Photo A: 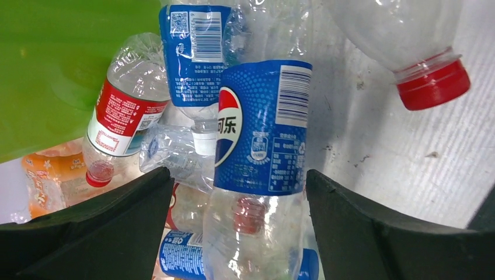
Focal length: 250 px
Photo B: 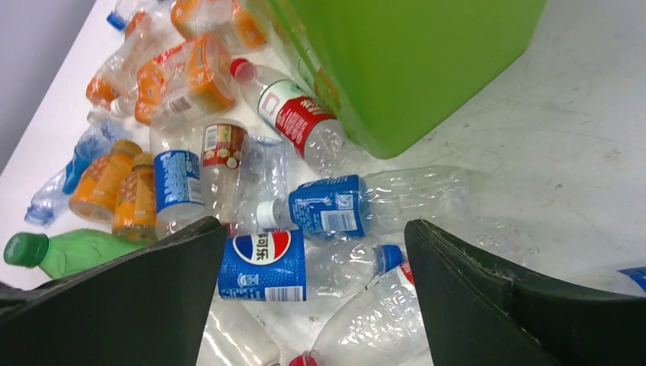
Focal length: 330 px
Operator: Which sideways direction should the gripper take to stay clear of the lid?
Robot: Right
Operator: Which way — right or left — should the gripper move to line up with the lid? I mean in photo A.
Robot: Right
